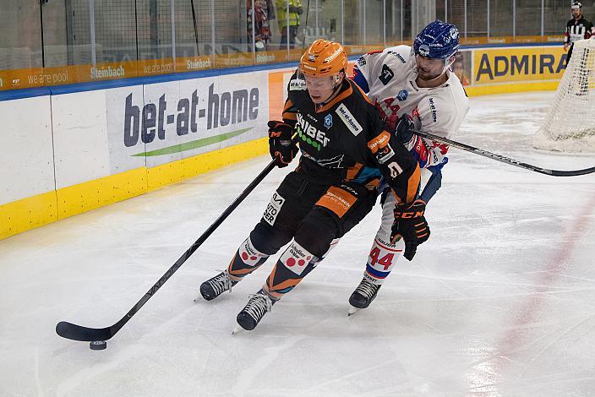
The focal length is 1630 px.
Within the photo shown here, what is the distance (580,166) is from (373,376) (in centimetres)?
842

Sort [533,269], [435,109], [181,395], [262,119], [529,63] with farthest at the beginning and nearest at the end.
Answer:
[529,63], [262,119], [533,269], [435,109], [181,395]

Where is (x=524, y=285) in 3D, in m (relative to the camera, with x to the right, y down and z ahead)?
(1.03, 0.39, 7.37)

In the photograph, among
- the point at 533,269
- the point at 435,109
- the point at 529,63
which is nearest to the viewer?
the point at 435,109

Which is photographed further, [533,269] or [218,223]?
[533,269]

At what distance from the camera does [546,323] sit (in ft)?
21.0

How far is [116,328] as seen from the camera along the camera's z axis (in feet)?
19.2

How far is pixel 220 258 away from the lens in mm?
8328

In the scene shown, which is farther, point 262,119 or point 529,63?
point 529,63

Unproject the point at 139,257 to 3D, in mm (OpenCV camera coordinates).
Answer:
(-808, 301, 8352)

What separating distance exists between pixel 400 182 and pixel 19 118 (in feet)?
12.4

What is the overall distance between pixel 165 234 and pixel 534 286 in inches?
106

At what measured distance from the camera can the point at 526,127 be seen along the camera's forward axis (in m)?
18.5

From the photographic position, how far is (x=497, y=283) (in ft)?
24.4

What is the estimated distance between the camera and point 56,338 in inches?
237

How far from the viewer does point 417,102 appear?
6367mm

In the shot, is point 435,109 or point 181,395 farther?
point 435,109

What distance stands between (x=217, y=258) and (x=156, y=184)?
362 centimetres

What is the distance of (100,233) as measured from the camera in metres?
9.27

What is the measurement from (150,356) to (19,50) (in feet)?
13.9

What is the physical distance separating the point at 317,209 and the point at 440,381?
1.06 metres

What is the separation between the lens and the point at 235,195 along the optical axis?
11391 mm

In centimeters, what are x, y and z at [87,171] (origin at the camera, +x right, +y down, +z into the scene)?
(-132, -17, 1026)
